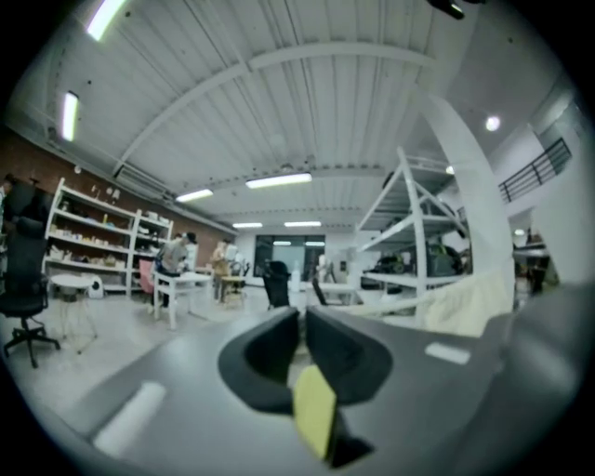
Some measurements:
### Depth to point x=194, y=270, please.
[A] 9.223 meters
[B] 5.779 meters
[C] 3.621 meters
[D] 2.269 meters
[C]

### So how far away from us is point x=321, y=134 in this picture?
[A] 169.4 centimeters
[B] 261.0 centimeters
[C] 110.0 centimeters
[A]

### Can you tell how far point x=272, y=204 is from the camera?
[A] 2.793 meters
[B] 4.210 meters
[B]

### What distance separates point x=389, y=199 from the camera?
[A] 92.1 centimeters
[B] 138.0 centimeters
[B]

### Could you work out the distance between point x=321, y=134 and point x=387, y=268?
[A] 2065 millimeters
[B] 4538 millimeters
[A]

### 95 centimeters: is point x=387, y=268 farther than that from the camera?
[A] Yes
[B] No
[A]

